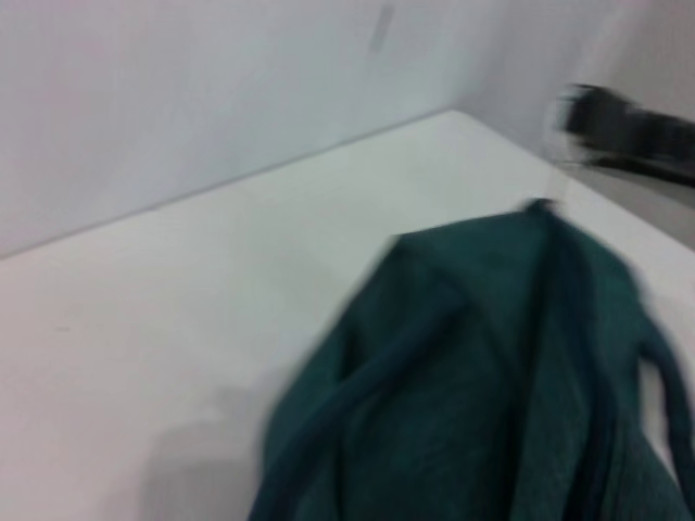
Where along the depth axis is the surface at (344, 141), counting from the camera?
about 0.657 metres
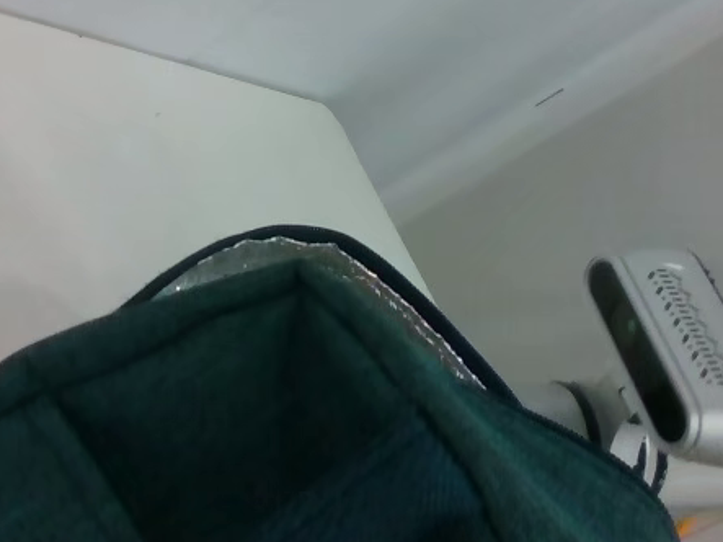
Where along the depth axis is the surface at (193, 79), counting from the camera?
about 0.686 metres
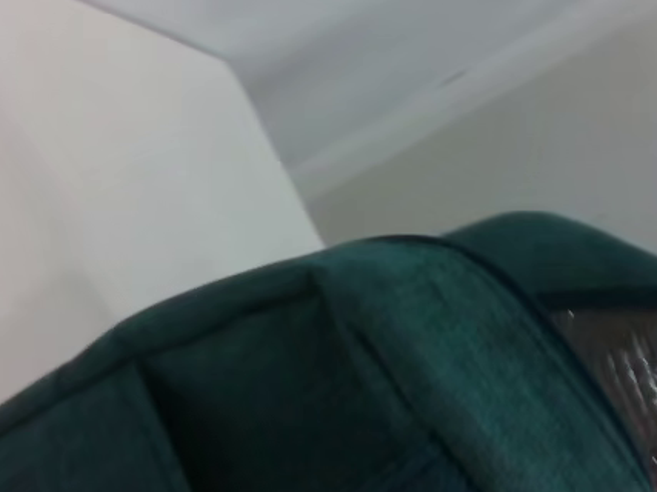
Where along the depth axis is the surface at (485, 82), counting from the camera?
about 1.262 metres
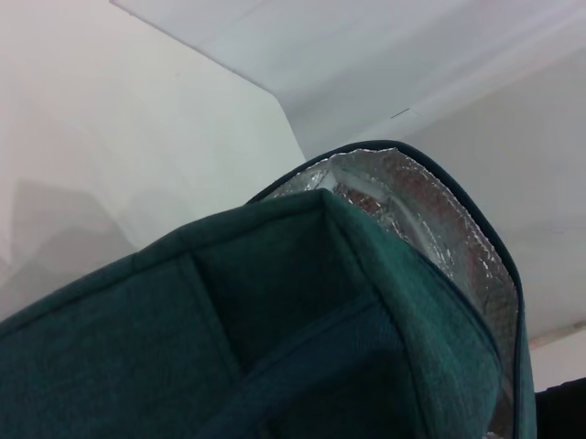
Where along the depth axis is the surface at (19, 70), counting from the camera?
about 0.329 metres
